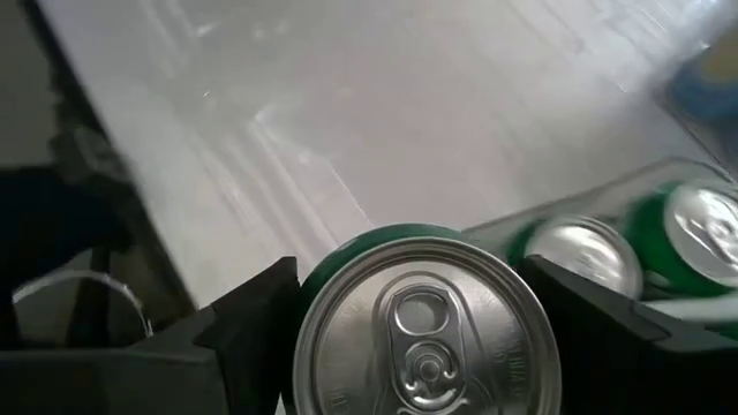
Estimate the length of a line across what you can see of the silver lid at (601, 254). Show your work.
Physical size ≈ 5.4 cm
Edges: (539, 229), (641, 270)
Size in pixels = √((641 − 539)² + (270 − 229)²) = 110 px
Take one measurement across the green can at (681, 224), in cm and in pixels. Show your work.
Physical size ≈ 6.2 cm
Edges: (681, 183), (681, 294)
Size in pixels = 294 − 183 = 111 px
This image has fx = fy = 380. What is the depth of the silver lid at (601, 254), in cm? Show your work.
Distance = focal length × physical size / size in pixels = 380 × 5.4 / 110 = 18.7 cm
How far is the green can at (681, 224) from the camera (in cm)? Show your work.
Distance = focal length × physical size / size in pixels = 380 × 6.2 / 111 = 21.2 cm
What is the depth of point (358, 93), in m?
0.36
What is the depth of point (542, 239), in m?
0.20
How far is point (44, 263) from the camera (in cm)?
31.5
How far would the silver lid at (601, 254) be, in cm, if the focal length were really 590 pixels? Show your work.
Distance = focal length × physical size / size in pixels = 590 × 5.4 / 110 = 29.0 cm
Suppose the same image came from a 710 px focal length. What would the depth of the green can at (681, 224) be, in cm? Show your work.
Distance = focal length × physical size / size in pixels = 710 × 6.2 / 111 = 39.7 cm
